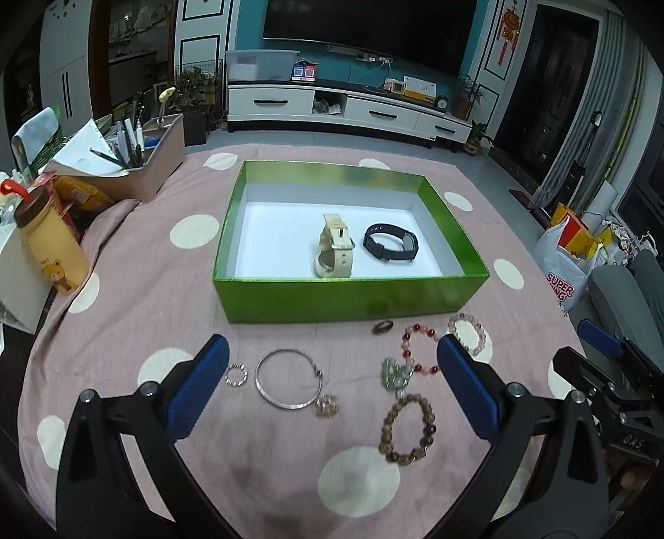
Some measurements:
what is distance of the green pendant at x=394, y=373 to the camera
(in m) 0.225 meters from the camera.
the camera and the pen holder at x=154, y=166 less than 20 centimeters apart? No.
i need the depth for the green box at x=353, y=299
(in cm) It's about 22.9 centimeters away.
